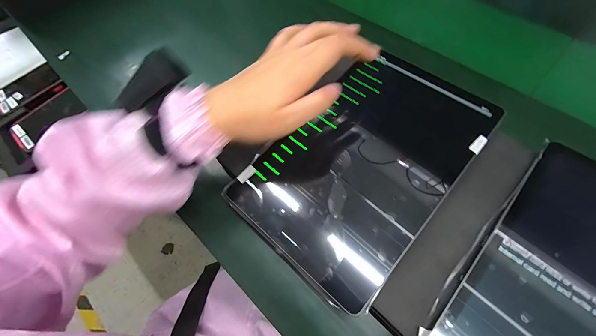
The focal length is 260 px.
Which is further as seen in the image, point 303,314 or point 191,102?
point 303,314

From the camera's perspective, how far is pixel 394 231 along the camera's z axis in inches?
9.08

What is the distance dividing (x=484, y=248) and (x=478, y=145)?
0.322 ft

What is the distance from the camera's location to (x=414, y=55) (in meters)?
0.378

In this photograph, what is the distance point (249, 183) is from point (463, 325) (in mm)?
216

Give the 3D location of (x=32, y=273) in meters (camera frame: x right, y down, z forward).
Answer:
(-0.204, 0.081, 0.201)

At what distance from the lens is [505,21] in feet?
2.506

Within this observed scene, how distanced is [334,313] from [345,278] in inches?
1.83

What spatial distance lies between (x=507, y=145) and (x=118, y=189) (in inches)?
14.37

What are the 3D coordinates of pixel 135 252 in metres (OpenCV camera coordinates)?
(-0.618, 0.321, 0.992)

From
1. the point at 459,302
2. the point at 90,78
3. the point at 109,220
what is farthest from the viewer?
the point at 90,78

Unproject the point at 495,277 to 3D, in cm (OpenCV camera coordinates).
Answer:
(16.0, 8.8, 21.2)

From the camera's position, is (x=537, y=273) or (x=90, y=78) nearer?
(x=537, y=273)

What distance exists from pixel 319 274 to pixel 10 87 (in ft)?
2.051

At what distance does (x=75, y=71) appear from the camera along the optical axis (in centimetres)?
46.2

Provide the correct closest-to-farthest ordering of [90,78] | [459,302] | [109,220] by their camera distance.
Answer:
[459,302], [109,220], [90,78]

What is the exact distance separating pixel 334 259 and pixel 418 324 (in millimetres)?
79

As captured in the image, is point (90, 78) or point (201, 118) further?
point (90, 78)

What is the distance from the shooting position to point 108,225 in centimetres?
23.5

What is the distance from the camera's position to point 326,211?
24.7 cm

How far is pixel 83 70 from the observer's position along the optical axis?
0.471m

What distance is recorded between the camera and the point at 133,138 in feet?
0.729

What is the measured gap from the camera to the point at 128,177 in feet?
0.727
